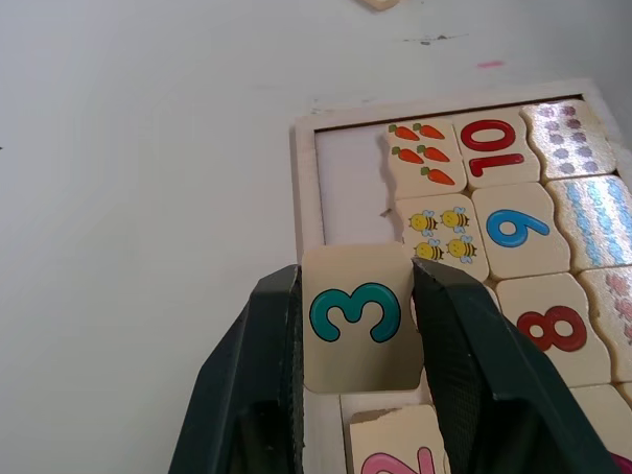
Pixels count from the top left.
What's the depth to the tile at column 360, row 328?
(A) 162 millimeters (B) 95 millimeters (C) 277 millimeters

B

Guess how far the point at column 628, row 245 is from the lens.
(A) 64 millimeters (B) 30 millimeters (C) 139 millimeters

C

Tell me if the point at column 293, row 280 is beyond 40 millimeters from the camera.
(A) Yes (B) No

A

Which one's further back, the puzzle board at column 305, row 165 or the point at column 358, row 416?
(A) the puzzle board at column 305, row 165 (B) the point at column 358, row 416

A

